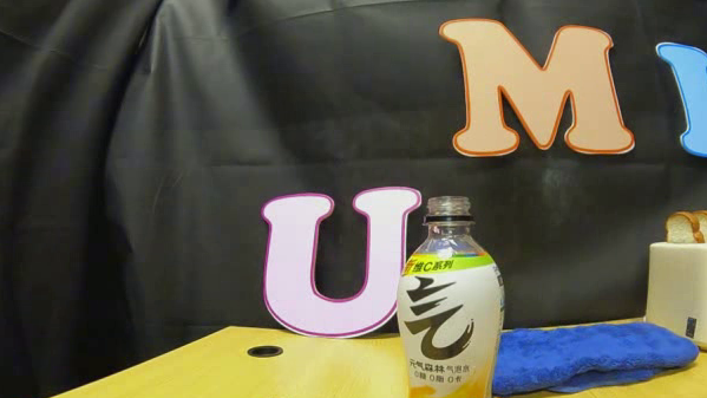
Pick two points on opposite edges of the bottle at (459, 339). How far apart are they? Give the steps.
Actual size ≈ 5.4 cm
Edges: (401, 339), (498, 339)
Size in the image = 498 - 401 = 97 px
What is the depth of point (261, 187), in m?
0.726
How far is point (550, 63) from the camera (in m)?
0.603
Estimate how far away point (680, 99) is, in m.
0.576
